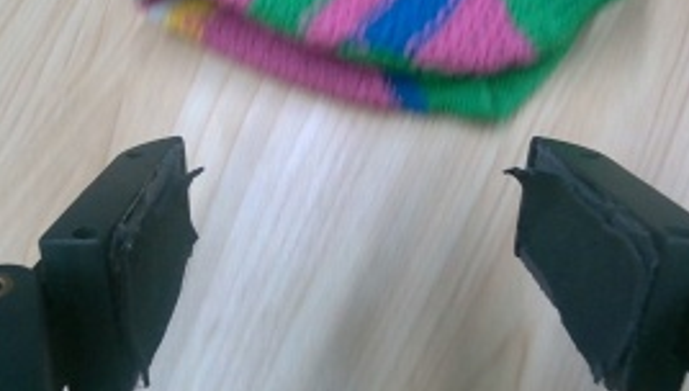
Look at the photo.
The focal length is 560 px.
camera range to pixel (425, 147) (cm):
14.9
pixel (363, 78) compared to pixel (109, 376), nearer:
pixel (109, 376)
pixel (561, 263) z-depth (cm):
9.4
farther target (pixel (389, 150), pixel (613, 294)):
pixel (389, 150)
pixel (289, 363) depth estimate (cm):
13.6
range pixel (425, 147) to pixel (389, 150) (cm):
0.9
